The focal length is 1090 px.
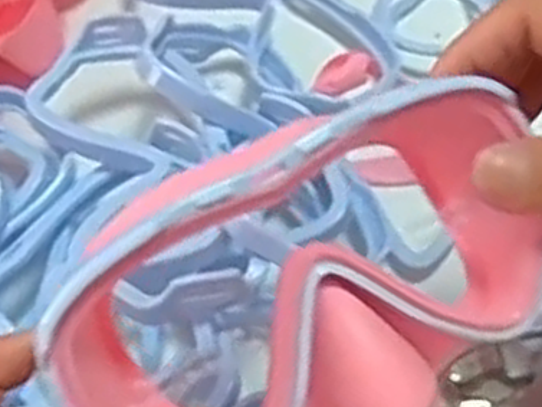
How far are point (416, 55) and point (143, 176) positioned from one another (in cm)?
14.6

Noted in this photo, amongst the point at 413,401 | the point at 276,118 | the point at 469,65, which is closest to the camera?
the point at 413,401

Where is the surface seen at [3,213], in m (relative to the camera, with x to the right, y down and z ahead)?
(-0.110, 0.004, 0.458)

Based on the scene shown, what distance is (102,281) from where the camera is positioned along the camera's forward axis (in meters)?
0.270

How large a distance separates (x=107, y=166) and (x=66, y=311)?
20.3 centimetres

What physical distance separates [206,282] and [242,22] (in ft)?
0.547

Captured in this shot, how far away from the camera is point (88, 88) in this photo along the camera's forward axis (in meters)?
0.520

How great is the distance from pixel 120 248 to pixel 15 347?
38mm

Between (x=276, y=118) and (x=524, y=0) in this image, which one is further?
(x=276, y=118)

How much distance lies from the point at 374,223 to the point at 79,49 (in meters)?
0.152

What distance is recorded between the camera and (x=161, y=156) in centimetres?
46.1

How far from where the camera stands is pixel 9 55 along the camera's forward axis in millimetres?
517

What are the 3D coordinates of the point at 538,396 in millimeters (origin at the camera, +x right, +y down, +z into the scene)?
(109, 78, 435)

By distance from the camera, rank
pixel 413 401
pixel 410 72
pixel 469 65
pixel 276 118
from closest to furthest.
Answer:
pixel 413 401
pixel 469 65
pixel 276 118
pixel 410 72

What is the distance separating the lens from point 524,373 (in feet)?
1.453

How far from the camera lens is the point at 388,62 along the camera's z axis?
513mm

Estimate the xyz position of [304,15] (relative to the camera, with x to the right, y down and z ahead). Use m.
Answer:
(0.017, -0.094, 0.546)

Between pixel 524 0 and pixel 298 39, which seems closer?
pixel 524 0

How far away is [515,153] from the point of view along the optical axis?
0.289 metres

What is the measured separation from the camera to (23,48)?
520 millimetres

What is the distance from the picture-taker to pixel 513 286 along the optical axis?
0.304 m

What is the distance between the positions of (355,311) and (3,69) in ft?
0.922

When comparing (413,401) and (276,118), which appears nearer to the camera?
(413,401)
